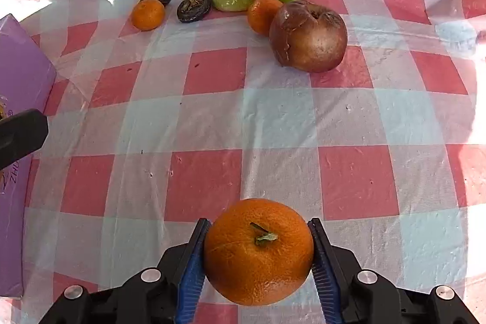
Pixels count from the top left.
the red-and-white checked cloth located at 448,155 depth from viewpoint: 7.1 inches
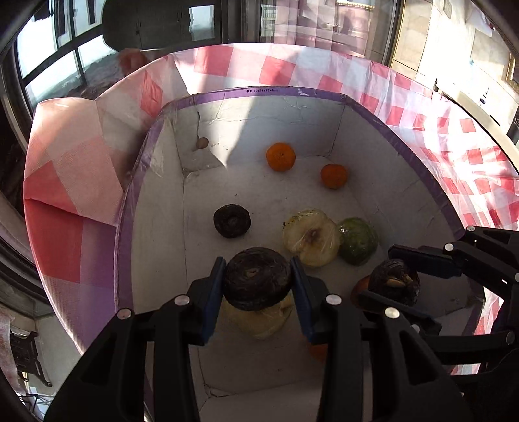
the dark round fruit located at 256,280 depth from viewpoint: 3.9 inches
